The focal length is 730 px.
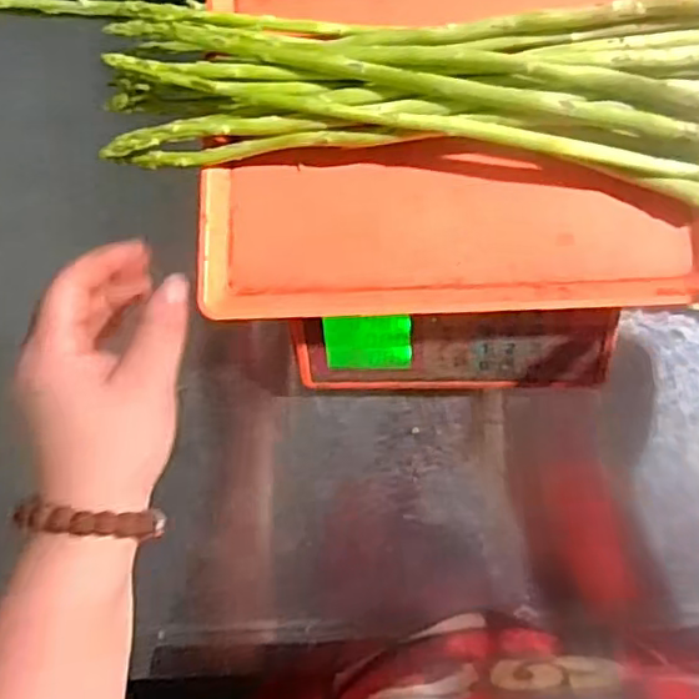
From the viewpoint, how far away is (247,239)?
1.412ft

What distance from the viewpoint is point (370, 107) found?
1.262 ft

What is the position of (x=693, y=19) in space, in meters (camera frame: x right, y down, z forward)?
(0.195, -0.187, 0.367)

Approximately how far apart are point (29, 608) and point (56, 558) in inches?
0.80

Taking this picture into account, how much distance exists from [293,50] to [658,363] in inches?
13.18

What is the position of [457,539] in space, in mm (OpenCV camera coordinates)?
(77, 119, 533)

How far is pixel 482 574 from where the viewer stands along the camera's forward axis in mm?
528

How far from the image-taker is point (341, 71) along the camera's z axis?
0.379 metres

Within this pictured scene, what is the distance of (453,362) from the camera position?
1.601 ft

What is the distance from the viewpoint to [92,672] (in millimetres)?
359

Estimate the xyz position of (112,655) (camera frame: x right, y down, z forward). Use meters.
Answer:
(-0.101, 0.126, 0.371)

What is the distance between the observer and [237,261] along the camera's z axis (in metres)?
0.431

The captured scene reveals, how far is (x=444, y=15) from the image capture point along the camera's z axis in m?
0.422

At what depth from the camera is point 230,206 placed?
1.410 feet
